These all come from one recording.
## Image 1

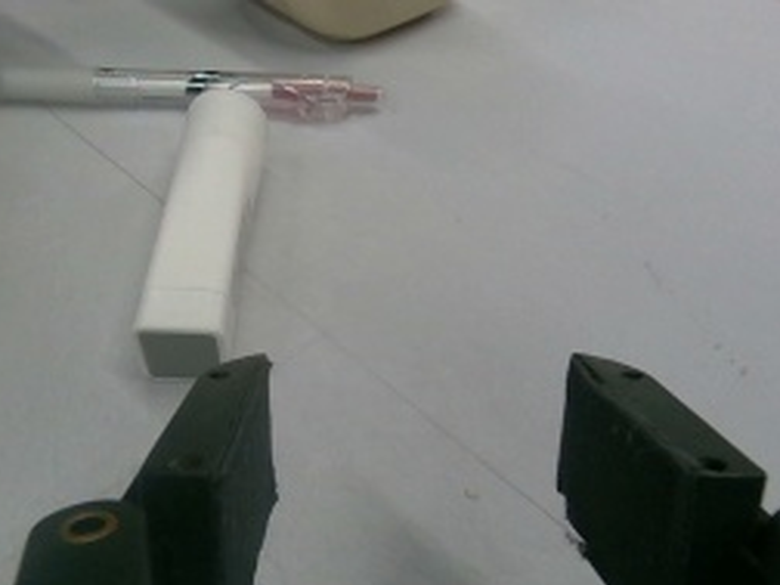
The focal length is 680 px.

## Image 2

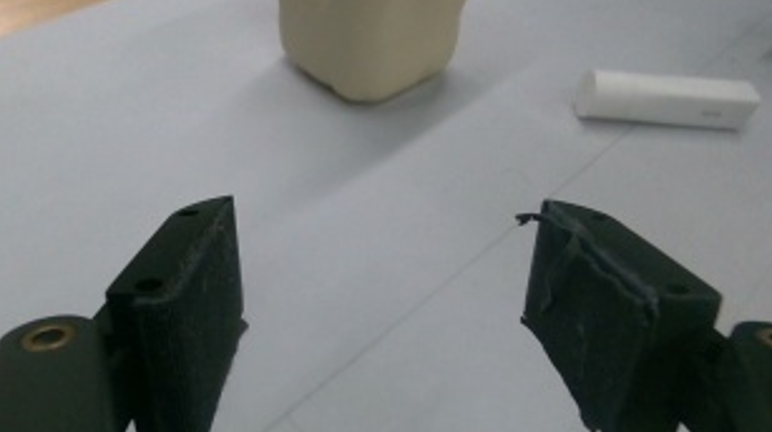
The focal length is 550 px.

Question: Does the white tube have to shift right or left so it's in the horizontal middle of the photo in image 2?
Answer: Left.

